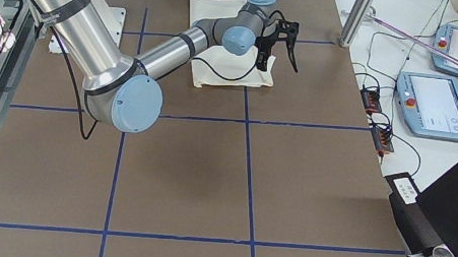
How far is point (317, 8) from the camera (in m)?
1.573
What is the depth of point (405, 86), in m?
1.418
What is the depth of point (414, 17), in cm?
169.7
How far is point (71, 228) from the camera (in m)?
1.027
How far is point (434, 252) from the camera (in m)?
1.053
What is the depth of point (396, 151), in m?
1.286
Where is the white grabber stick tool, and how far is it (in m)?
(371, 13), 1.666 m
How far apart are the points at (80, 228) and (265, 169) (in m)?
0.560
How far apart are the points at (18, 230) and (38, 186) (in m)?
0.132
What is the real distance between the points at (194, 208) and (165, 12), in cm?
86.6
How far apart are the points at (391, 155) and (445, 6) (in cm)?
90.8
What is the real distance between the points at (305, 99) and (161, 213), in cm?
63.7
